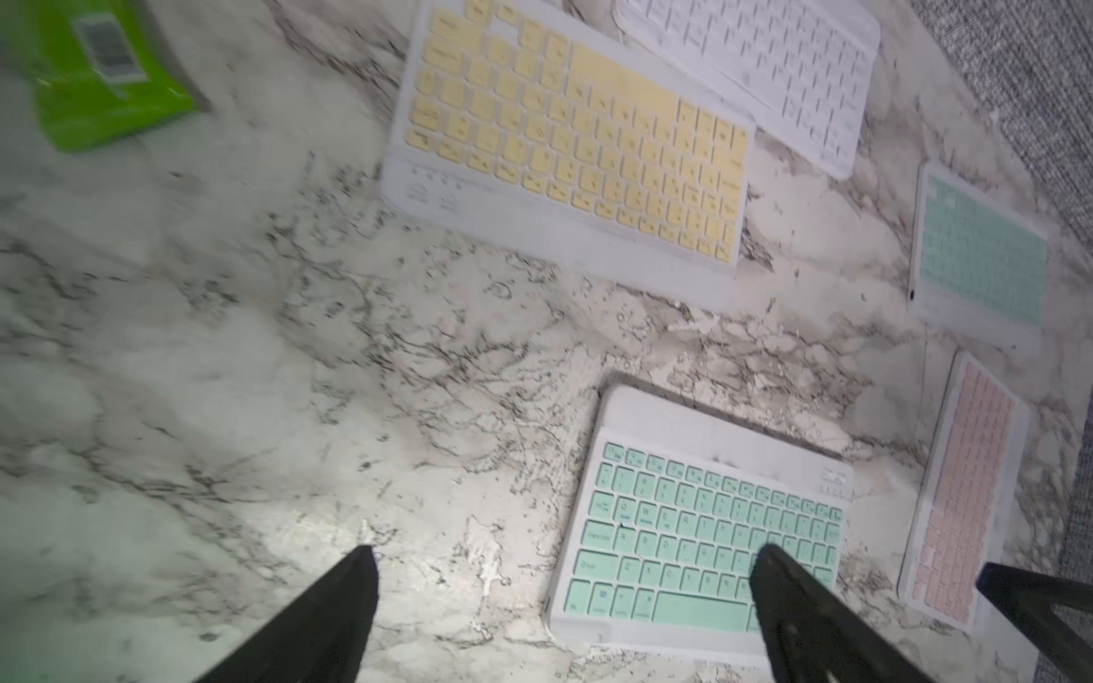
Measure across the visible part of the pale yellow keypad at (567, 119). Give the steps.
Physical size: about 23.7 cm
Edges: (422, 58), (744, 195)
Apparent size = sqrt((744 - 422)^2 + (195 - 58)^2) = 350 px
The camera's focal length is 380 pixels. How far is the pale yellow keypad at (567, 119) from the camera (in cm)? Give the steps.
Depth = focal length * physical size / apparent size = 380 * 23.7 / 350 = 25.7 cm
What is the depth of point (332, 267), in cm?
20.0
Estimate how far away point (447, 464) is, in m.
0.219
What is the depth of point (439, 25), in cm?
21.9
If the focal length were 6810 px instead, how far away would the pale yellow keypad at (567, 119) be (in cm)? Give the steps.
Depth = focal length * physical size / apparent size = 6810 * 23.7 / 350 = 461.1 cm
